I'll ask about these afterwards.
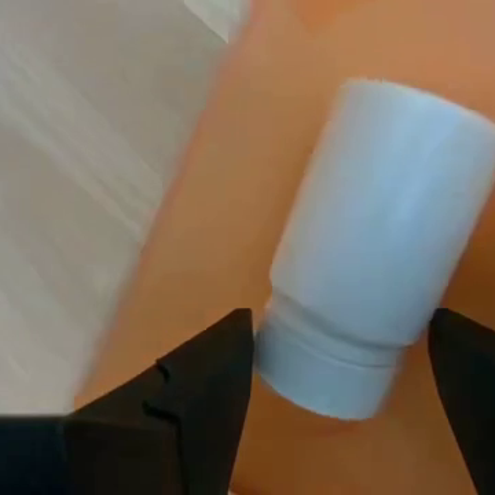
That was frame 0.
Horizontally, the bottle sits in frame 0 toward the right.
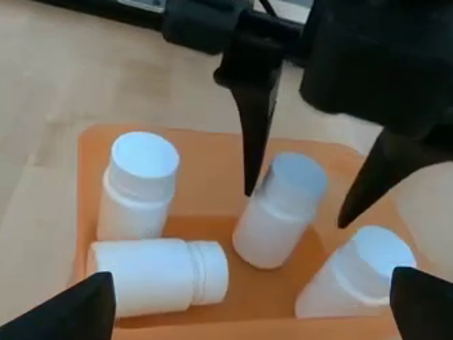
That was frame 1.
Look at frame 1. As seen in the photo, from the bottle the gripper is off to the right.
